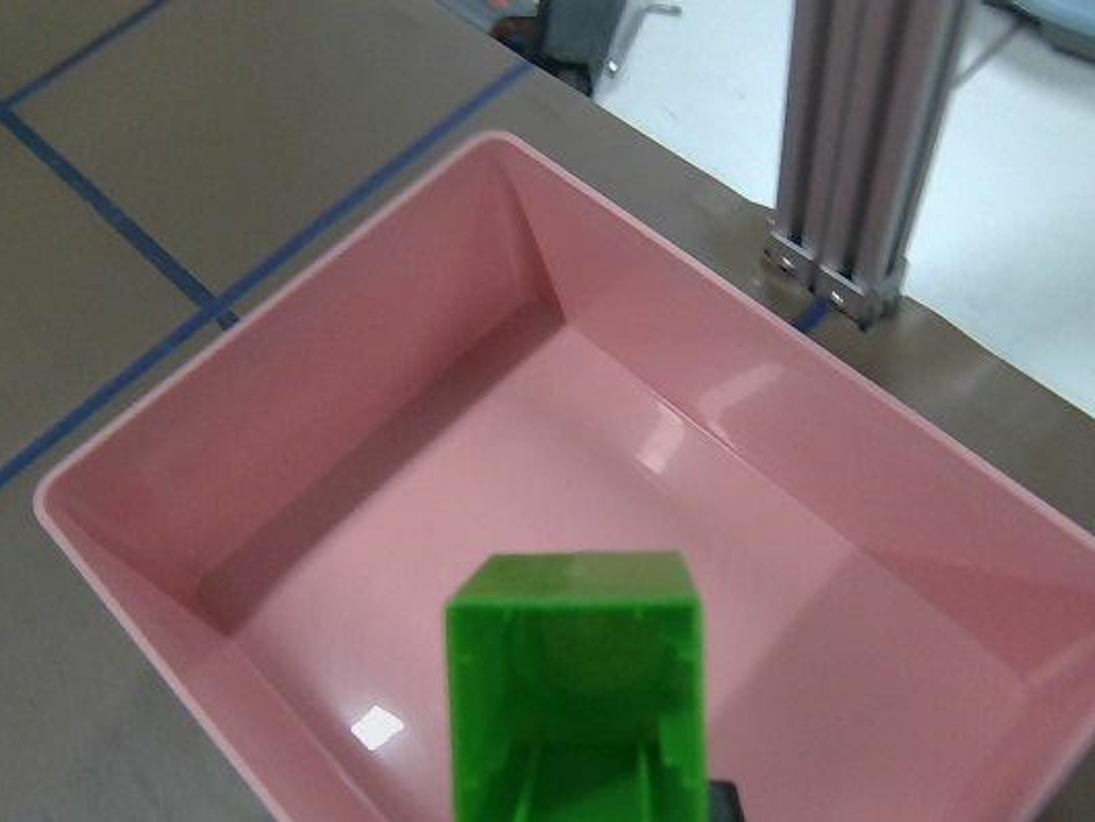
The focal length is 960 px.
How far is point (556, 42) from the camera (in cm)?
64.0
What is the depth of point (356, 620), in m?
0.426
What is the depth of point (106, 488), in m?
0.371
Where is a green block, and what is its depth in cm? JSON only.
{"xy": [573, 649], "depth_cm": 16.5}
